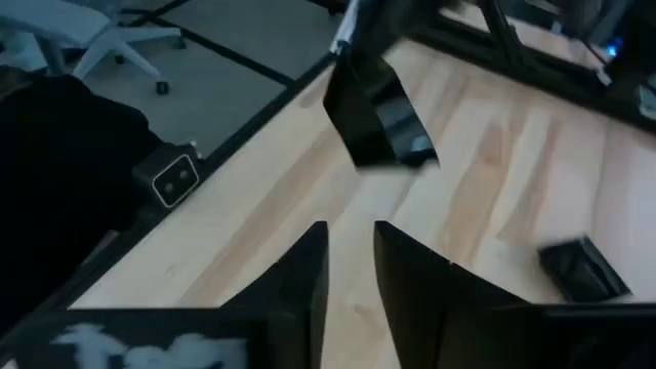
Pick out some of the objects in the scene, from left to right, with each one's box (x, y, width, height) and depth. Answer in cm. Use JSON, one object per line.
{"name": "white office chair", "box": [66, 0, 120, 94], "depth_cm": 164.3}
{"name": "black box", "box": [538, 237, 92, 65], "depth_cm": 30.9}

